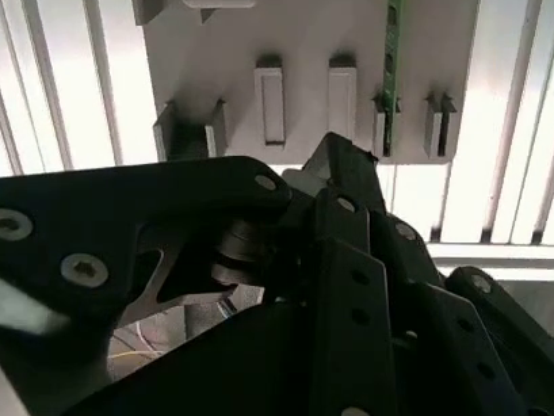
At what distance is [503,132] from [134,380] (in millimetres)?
357

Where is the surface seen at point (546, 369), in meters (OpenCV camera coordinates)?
(0.052, 0.031, 0.102)

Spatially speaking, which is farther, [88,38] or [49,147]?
[49,147]

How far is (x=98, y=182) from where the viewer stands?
0.304 feet

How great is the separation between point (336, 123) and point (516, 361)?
0.263m

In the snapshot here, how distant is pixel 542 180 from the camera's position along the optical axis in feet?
1.262

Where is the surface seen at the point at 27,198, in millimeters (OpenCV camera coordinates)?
(-38, -1, 83)

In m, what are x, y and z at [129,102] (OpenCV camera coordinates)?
(-0.101, -0.073, 0.374)

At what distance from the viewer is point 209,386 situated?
7.2cm

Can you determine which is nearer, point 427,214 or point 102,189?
point 102,189

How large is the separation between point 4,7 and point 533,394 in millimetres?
371

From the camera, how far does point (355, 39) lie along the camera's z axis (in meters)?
0.333

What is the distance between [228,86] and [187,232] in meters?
0.266

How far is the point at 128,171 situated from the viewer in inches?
3.89

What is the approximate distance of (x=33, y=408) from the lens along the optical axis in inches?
2.67

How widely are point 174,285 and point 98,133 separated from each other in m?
0.307

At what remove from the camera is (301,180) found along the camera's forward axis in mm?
136

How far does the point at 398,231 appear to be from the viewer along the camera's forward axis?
130 millimetres

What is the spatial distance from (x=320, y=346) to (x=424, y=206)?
1.133 feet

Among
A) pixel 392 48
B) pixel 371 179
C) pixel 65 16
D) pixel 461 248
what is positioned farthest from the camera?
pixel 461 248

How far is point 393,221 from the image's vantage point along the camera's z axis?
5.23 inches

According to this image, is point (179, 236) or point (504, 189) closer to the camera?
point (179, 236)

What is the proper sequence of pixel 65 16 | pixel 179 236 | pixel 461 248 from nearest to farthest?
pixel 179 236
pixel 65 16
pixel 461 248
